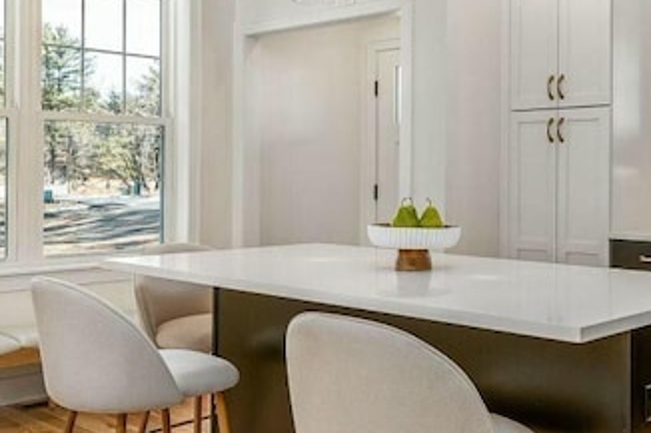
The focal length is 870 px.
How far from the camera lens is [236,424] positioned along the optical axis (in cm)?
287

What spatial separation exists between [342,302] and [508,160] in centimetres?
268

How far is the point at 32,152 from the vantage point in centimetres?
488

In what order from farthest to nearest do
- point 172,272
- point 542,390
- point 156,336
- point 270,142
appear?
point 270,142 → point 156,336 → point 172,272 → point 542,390

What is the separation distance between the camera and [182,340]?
3.46 meters

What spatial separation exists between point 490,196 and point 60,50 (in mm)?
2492

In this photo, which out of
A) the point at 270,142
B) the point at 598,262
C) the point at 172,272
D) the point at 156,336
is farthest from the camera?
the point at 270,142

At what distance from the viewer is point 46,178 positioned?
16.3 ft

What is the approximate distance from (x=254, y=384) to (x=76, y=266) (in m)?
2.53

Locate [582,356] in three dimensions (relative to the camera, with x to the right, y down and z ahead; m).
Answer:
(0.59, 0.32, 1.96)

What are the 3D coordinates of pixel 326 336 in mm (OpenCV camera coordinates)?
(5, 243, 1799)

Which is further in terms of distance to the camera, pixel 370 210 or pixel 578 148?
pixel 370 210

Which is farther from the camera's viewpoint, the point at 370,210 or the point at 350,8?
the point at 370,210

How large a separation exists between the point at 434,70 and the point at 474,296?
2.51m

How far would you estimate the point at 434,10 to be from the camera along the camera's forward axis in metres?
4.38

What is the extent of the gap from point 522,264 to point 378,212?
11.6ft

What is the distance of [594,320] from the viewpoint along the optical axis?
1.68 meters

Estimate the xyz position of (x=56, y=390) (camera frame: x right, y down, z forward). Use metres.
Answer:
(-0.72, 0.47, 2.52)

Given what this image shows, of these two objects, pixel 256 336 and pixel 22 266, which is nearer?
pixel 256 336

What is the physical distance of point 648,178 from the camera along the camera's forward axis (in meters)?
4.42

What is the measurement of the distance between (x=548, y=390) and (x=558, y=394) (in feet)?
0.09

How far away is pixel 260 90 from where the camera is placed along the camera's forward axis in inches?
222

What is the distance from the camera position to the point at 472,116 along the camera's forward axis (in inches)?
175
